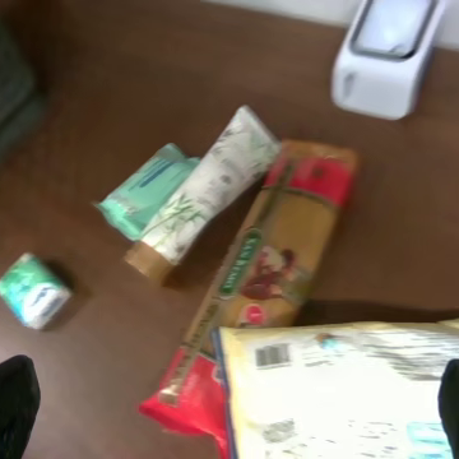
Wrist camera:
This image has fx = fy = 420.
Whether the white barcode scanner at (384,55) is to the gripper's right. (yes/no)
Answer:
Yes
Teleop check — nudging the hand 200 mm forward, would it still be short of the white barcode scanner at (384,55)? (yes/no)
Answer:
Yes
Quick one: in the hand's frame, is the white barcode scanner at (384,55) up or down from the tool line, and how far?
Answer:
56 mm up
